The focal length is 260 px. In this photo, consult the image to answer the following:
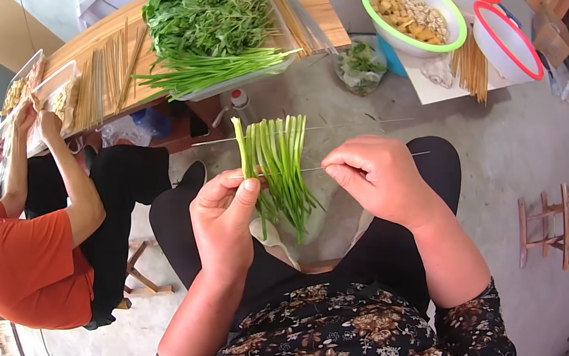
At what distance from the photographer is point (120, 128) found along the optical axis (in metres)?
0.87

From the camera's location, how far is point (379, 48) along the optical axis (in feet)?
2.92

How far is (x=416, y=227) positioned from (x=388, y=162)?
0.09 m

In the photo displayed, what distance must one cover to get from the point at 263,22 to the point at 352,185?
17.31 inches

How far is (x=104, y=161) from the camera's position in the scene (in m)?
0.50

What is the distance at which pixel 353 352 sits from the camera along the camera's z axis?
0.23 metres

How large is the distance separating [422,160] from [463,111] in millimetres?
755

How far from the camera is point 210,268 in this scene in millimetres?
261

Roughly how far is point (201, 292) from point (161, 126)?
789mm

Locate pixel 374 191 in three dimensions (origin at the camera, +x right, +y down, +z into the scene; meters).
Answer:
(0.093, 0.014, 0.252)

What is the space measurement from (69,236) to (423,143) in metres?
0.78

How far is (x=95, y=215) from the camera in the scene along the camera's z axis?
0.46 meters

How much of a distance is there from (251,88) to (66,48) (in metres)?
0.86

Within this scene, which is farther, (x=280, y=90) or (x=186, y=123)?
(x=280, y=90)

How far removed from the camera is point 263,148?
22.8 centimetres

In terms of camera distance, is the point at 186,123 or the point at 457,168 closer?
the point at 457,168

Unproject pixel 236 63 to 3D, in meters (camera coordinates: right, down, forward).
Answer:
(-0.099, -0.245, 0.501)

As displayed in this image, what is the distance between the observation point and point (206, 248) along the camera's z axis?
259 millimetres

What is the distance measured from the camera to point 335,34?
20.68 inches

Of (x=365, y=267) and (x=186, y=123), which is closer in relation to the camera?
(x=365, y=267)

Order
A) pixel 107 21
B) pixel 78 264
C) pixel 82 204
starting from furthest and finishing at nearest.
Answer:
1. pixel 107 21
2. pixel 78 264
3. pixel 82 204

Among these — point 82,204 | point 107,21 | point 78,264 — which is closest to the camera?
point 82,204

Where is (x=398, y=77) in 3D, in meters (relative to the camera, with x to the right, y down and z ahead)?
(0.520, -0.432, 0.991)
